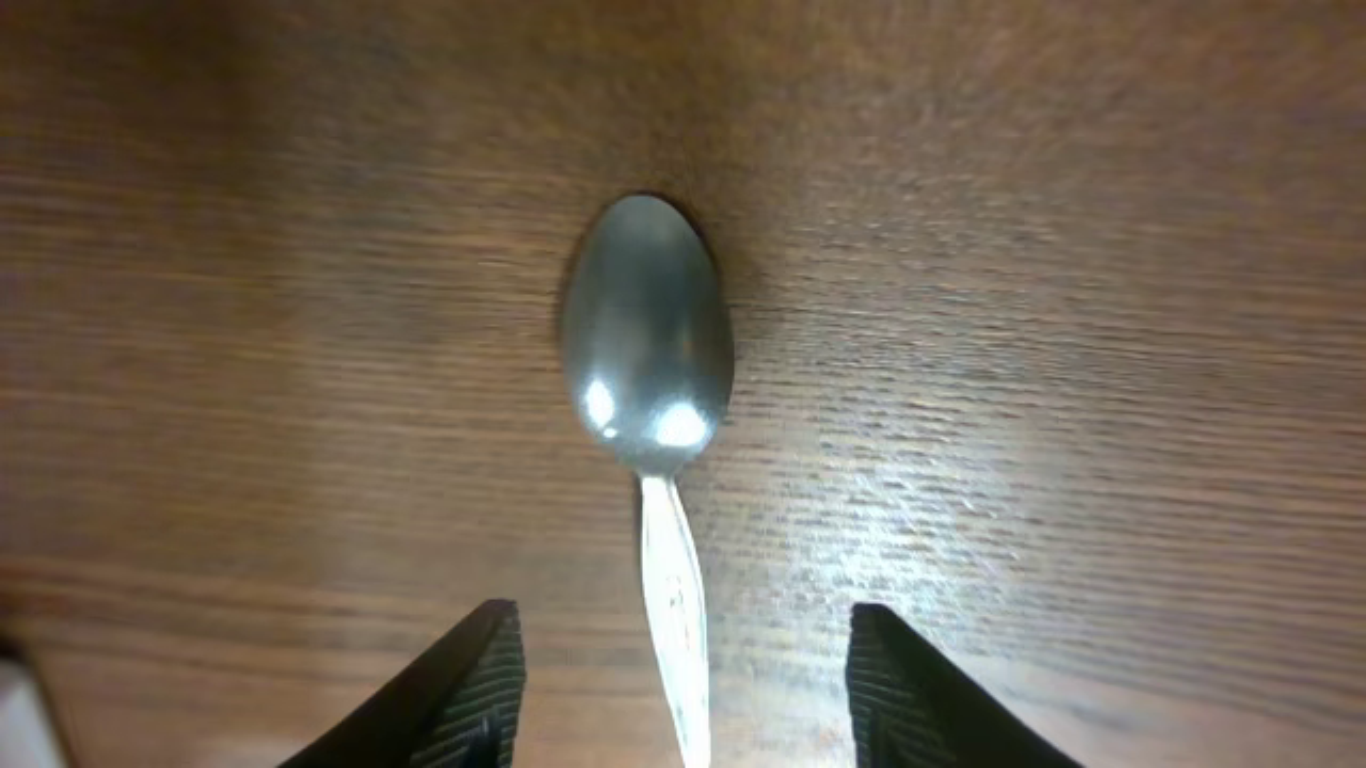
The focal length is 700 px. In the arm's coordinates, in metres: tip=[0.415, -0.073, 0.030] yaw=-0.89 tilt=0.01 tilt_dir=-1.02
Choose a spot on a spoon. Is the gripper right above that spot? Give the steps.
Spoon: pixel (647, 348)
Where the gripper would land: (676, 484)
Offset right in the image ≈ -0.005 m
Offset up in the image ≈ 0.031 m
Image right, in the arm's axes = (cos(yaw), sin(yaw)) = (cos(-0.89), sin(-0.89)) = (0.629, -0.777)
Image up, in the arm's axes = (-sin(yaw), cos(yaw)) = (0.777, 0.629)
Move = offset right * image right + offset up * image up = -0.005 * (0.629, -0.777) + 0.031 * (0.777, 0.629) = (0.021, 0.023) m
Goal = tip + move = (0.415, -0.073) + (0.021, 0.023) = (0.436, -0.050) m
Distance to move = sqrt(0.021^2 + 0.023^2) = 0.031 m
Lined up (within 0.02 m)? 0.031 >= 0.02, so no
